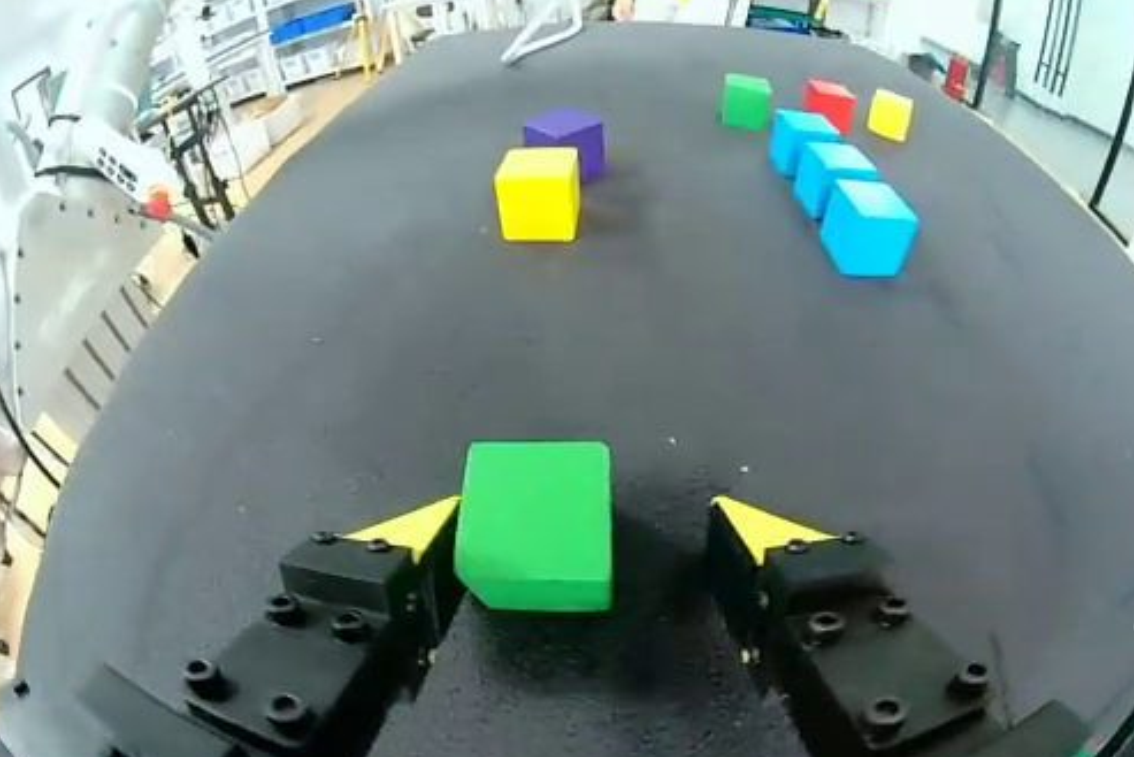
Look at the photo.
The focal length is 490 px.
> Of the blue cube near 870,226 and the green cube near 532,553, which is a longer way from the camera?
the blue cube
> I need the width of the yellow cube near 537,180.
3.2 cm
